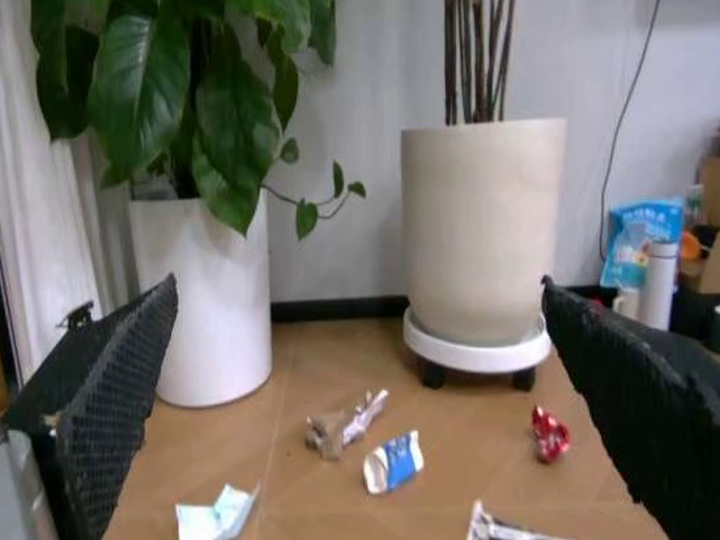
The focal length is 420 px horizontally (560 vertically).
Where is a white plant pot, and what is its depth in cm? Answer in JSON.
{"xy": [478, 182], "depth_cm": 96.9}
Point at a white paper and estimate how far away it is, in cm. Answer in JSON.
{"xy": [205, 526], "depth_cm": 74.4}
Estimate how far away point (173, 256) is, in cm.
104.7
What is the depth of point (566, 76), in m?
1.386
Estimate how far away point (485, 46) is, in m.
1.102
